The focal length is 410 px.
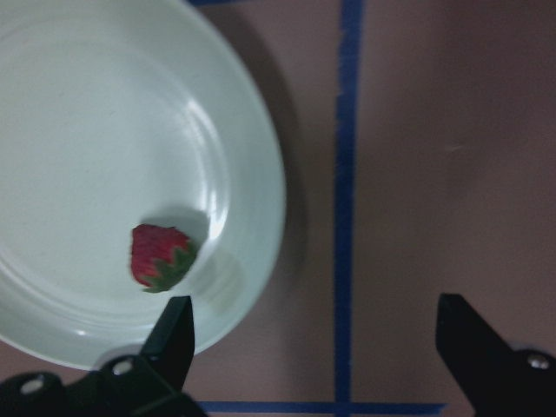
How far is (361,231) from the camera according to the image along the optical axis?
208 mm

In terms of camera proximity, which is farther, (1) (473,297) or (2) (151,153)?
(1) (473,297)

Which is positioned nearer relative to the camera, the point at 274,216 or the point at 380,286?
the point at 274,216

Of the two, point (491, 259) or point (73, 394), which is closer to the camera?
point (73, 394)

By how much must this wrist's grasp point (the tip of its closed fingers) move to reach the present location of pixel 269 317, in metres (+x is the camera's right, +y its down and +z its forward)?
(-0.020, 0.025, 0.075)

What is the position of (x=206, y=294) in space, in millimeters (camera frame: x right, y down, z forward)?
(-42, 46, 215)

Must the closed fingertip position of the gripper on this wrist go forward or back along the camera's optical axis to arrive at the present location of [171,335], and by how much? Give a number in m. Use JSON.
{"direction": "back", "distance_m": 0.043}

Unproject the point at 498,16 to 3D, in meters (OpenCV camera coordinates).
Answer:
(0.087, -0.078, 0.165)

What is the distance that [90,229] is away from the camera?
8.49 inches

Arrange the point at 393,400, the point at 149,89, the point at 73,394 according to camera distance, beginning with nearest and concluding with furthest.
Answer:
the point at 73,394 < the point at 149,89 < the point at 393,400

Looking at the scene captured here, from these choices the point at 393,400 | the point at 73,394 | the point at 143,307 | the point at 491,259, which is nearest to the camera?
the point at 73,394

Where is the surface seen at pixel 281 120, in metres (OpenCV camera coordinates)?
(-0.001, -0.040, 0.190)

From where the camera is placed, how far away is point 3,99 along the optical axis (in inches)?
7.55

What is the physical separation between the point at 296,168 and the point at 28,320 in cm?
17.5

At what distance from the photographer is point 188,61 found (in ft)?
0.558

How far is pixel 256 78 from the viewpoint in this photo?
18.3cm

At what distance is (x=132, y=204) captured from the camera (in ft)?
0.682

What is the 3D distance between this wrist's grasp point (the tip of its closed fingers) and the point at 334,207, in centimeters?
6.1

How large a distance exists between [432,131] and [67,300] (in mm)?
215

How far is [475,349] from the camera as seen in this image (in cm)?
11.5

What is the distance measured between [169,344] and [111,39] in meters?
0.132

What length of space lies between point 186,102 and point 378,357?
177 mm

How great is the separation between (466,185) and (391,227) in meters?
0.041

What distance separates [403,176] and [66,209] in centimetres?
17.3

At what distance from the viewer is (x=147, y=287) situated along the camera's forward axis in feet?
0.692

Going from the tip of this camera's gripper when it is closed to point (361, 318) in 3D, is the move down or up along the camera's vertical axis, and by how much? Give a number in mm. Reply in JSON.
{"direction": "down", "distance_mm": 24}

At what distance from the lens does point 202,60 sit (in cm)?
16.7
